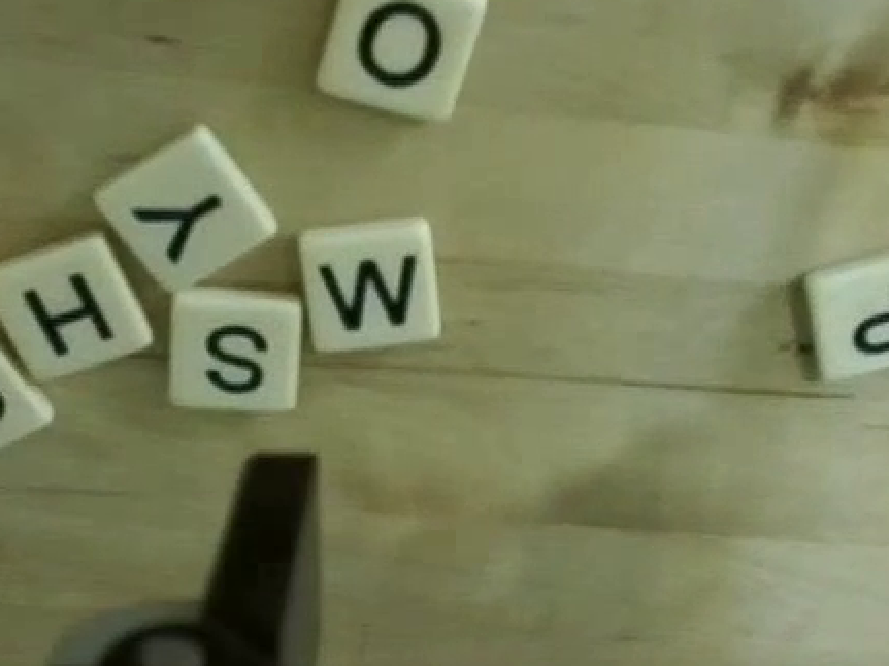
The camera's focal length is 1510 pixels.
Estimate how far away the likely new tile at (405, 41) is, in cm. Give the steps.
True size ≈ 1.8 cm
Endpoints: (334, 21), (469, 60)
Size in the image = sqrt((469 - 334)^2 + (60 - 21)^2) = 141 px
Depth = focal length * true size / size in the image = 1510 * 1.8 / 141 = 19.3 cm
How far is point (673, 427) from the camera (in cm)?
23.8
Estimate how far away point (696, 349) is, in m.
0.231
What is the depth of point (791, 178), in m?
0.217
